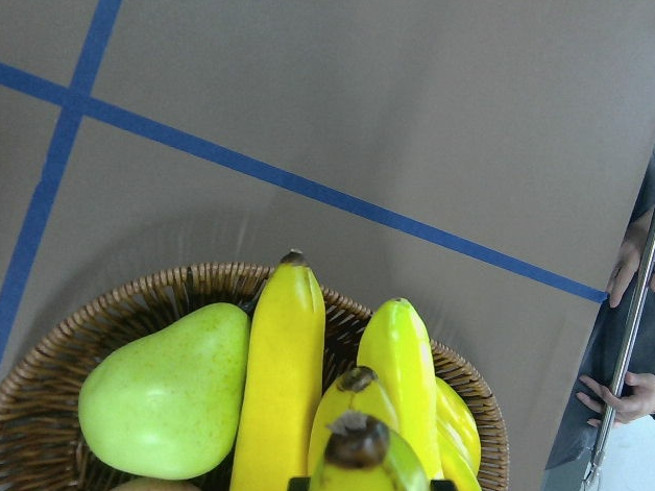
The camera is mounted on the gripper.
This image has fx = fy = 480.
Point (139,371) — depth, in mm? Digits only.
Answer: 215
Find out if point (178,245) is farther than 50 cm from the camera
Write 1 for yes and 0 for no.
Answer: 0
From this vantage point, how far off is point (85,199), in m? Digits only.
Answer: 0.256
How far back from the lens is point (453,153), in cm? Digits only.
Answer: 32.9
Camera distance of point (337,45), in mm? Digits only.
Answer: 292
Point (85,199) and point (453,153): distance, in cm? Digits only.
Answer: 23.0
